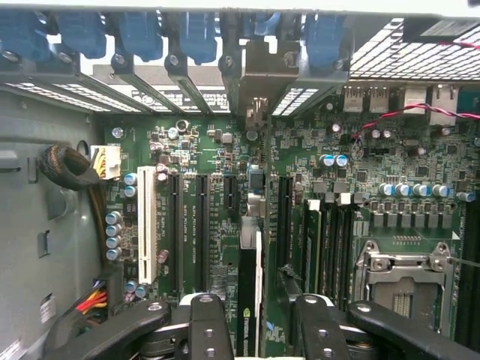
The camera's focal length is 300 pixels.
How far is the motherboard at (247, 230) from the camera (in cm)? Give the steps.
Physical size ≈ 26.9 cm
Edge pixels: (111, 243), (464, 211)
Size in pixels = √((464 − 111)² + (243 − 211)²) = 354 px
Depth = focal length × physical size / size in pixels = 300 × 26.9 / 354 = 22.8 cm
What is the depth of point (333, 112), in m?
0.213
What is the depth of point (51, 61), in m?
0.109
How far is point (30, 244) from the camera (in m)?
0.156
